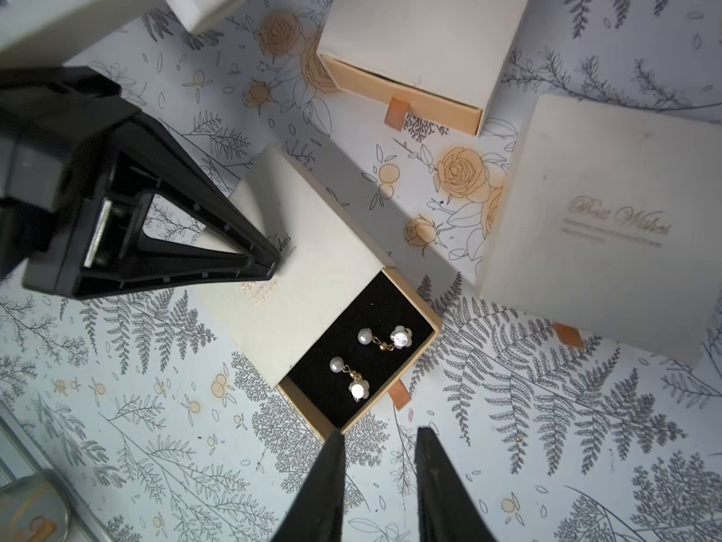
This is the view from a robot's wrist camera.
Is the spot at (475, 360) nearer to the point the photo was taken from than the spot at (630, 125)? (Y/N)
N
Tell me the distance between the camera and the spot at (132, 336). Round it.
Approximately 10 inches.
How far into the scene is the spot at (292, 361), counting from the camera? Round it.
About 7 inches.
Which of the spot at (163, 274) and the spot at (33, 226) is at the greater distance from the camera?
The spot at (163, 274) is farther.
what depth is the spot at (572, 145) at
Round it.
It's about 5 inches away.
